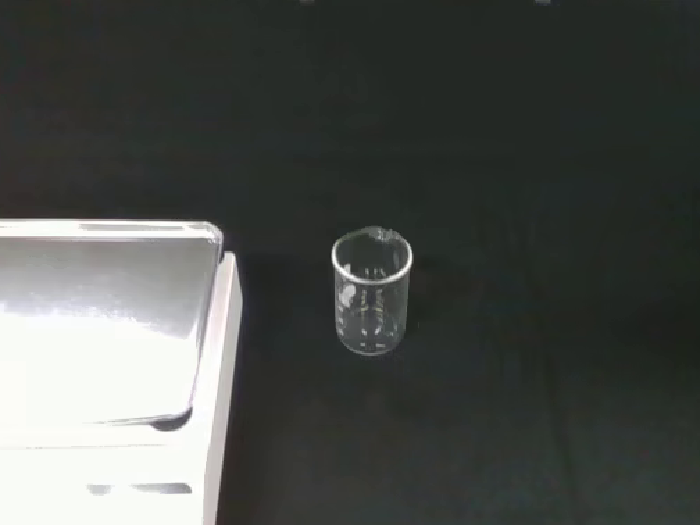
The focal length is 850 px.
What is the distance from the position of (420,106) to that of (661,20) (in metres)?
0.330

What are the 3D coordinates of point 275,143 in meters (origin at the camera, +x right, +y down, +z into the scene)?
(-0.067, -0.107, 0.767)

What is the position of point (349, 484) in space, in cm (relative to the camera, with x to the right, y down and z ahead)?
(0.0, 13.6, 52.3)

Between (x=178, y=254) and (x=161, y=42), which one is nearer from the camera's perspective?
(x=178, y=254)

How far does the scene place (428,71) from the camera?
2.805 ft

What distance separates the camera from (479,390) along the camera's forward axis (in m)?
0.573

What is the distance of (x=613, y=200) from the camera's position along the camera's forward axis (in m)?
0.717

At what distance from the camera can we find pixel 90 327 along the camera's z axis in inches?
20.46

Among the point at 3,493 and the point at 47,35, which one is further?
the point at 47,35

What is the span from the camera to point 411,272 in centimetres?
65.3

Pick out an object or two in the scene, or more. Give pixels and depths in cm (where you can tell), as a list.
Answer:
- scale (78, 335): 51.5 cm
- beaker (371, 293)

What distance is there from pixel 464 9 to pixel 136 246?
54.1 cm

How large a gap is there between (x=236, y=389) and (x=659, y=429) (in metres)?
0.279

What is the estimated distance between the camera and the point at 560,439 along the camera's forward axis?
54.6 centimetres

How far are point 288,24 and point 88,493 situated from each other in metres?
0.589

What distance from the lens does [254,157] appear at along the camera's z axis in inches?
29.62

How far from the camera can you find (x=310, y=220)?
2.276 ft

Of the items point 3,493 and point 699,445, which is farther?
point 699,445
